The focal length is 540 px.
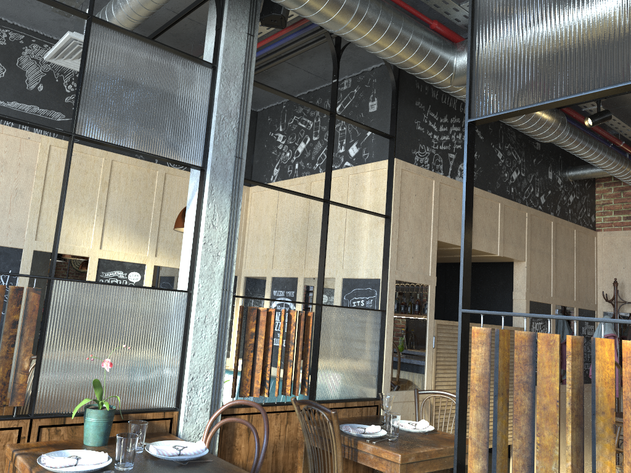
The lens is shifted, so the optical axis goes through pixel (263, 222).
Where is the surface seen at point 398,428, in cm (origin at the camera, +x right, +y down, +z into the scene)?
(75, 115, 304)

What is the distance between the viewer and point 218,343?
113 inches

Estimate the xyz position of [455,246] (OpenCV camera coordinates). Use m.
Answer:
(1.57, 0.20, 4.46)

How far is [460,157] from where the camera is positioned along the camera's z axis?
4.50 meters

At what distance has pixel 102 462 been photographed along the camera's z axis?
2.08 meters

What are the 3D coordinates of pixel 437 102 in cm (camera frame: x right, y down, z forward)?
(139, -96, 435)

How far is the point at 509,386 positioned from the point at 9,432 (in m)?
4.07

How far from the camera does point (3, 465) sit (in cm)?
224

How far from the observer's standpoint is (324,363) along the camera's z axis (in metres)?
3.43

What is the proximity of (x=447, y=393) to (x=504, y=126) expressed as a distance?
2604 millimetres

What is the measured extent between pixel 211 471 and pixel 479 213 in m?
3.36

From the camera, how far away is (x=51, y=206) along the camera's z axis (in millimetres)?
4152

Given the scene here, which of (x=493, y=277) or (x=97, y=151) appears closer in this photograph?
(x=97, y=151)

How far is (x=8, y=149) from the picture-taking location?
3990 mm

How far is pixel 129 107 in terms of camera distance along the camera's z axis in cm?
272

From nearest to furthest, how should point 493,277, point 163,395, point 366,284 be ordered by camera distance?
point 163,395 → point 366,284 → point 493,277

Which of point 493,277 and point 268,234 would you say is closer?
point 268,234

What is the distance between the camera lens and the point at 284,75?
460 centimetres

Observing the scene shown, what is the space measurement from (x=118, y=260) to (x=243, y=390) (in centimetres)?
190

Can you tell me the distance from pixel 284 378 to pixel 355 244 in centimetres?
131

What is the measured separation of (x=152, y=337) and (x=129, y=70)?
1347 mm

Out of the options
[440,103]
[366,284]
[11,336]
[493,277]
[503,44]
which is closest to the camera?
[503,44]

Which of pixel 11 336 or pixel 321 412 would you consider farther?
pixel 321 412
